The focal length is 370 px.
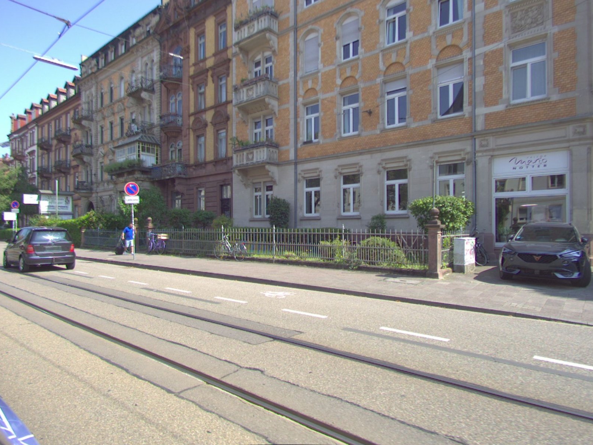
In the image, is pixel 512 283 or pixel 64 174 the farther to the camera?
pixel 64 174

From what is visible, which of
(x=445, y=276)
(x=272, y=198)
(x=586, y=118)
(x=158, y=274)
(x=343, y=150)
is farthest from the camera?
(x=272, y=198)

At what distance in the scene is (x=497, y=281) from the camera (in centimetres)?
926

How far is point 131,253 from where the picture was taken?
62.4ft

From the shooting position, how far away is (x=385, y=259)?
36.6ft

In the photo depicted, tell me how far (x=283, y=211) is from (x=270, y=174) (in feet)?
9.56

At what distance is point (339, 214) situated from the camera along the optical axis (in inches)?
756

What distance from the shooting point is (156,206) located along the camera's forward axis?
74.4 ft

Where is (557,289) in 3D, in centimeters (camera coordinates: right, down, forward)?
(574, 143, 827)

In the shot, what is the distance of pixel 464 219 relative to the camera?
498 inches

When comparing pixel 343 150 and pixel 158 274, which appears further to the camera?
pixel 343 150

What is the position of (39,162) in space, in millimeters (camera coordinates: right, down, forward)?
(-35183, -8004, 49749)

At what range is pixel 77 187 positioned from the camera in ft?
129

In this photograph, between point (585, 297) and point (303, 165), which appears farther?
point (303, 165)

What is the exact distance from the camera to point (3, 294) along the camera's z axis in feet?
25.5

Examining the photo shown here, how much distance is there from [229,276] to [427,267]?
5.83 meters

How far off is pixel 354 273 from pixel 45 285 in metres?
8.11

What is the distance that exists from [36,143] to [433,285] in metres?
58.1

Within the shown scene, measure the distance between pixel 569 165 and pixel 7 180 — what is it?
54.1 metres

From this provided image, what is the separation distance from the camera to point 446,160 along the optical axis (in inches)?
630

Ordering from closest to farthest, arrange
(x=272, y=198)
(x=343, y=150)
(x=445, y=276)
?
(x=445, y=276) < (x=343, y=150) < (x=272, y=198)

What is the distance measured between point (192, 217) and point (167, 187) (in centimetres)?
1105

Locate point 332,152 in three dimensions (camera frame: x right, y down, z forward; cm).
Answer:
(189, -353, 1929)
